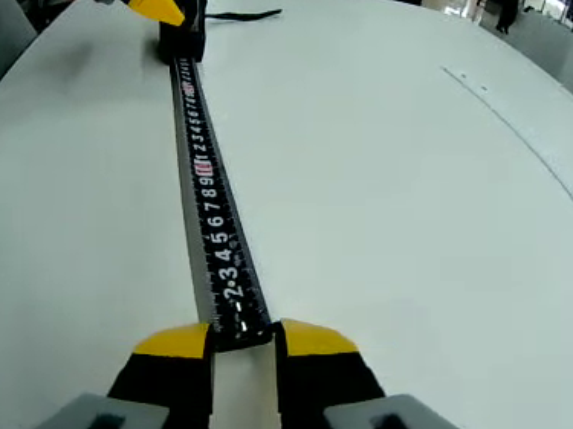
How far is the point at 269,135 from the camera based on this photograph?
23.7cm

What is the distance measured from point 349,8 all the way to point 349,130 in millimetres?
458

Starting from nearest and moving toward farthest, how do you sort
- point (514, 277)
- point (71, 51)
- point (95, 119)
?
point (514, 277) → point (95, 119) → point (71, 51)

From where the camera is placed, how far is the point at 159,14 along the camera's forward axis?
216 mm

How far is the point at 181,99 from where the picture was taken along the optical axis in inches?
9.07

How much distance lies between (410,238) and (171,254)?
14.1 cm

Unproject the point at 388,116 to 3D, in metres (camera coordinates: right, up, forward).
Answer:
(0.098, 0.088, 0.283)

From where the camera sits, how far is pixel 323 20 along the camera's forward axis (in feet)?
1.499

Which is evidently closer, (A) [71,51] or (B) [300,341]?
(B) [300,341]

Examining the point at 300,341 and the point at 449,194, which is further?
the point at 449,194

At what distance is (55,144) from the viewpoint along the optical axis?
194 millimetres

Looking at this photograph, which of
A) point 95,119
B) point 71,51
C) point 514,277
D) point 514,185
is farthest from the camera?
point 71,51

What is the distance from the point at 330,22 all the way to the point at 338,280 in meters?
0.453

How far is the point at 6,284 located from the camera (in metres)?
0.123

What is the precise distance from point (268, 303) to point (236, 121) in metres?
0.148

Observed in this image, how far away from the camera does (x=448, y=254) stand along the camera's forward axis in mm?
191

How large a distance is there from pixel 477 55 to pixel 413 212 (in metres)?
0.540

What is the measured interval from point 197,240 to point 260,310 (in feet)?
0.162

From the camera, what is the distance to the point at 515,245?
0.671 ft

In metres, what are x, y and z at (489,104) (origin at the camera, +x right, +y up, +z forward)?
(0.284, 0.137, 0.361)

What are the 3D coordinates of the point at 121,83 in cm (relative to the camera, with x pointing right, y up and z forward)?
(-15.4, 12.1, 25.6)

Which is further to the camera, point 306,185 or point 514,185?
point 514,185

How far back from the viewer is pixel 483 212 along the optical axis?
22.1 centimetres
